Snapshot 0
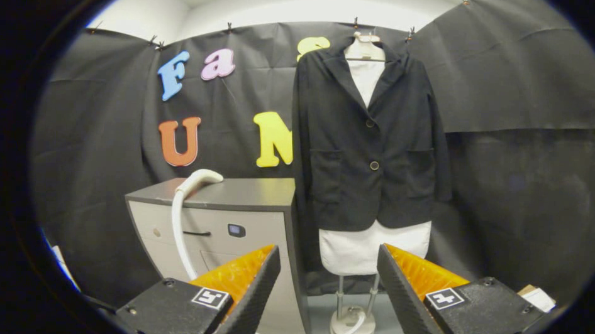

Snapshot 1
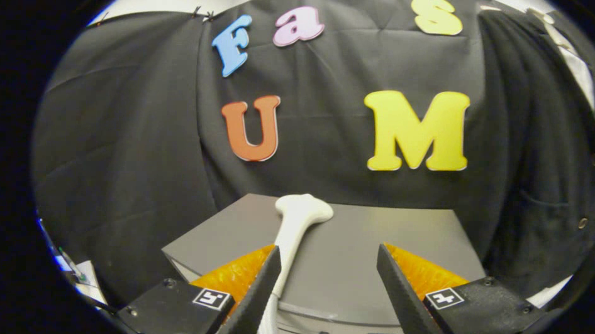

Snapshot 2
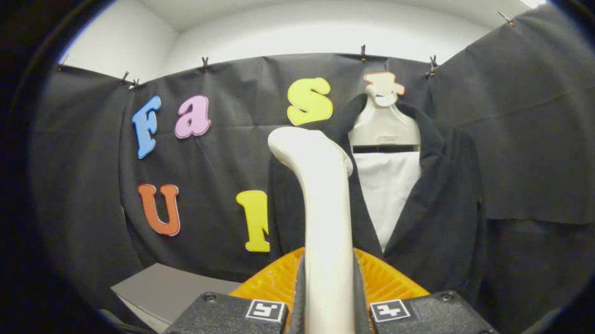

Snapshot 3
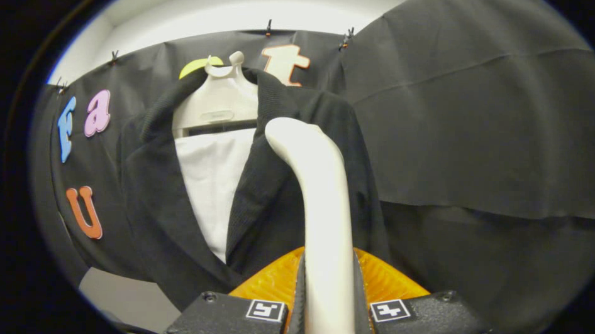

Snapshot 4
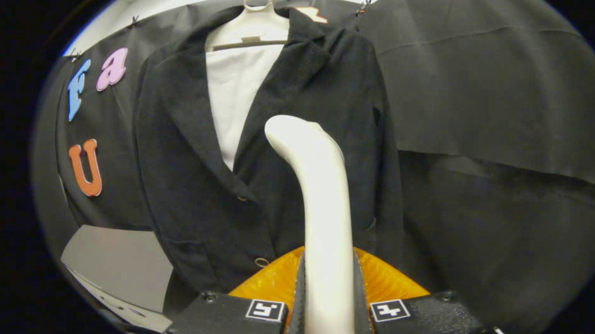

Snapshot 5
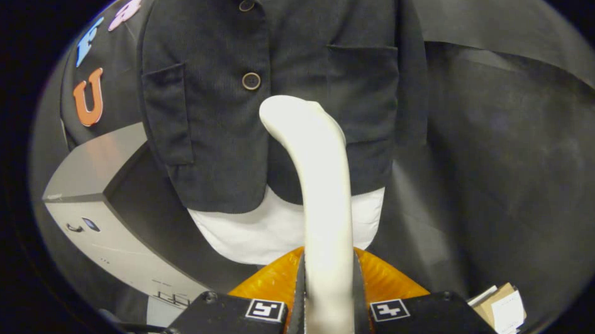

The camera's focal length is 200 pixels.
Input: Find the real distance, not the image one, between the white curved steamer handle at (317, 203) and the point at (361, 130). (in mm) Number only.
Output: 141
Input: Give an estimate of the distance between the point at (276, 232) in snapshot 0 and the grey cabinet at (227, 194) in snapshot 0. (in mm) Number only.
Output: 181
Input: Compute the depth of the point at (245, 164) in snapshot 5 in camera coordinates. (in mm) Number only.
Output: 242
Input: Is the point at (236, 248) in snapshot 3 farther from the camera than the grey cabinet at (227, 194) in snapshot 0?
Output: nope
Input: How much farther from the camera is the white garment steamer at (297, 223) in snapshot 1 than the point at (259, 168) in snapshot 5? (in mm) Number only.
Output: 66
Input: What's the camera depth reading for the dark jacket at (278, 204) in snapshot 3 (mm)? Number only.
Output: 215
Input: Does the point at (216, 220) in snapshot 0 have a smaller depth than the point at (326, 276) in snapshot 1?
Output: nope
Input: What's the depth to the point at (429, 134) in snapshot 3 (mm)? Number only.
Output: 391
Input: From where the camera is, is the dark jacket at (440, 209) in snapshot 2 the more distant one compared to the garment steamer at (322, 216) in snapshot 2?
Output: yep
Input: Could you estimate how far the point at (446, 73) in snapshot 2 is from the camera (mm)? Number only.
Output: 575
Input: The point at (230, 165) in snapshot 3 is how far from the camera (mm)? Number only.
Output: 209
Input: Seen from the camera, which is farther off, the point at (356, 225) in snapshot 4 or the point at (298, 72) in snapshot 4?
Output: point at (356, 225) in snapshot 4
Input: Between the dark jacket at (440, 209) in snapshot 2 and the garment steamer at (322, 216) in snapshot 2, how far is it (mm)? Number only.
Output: 263
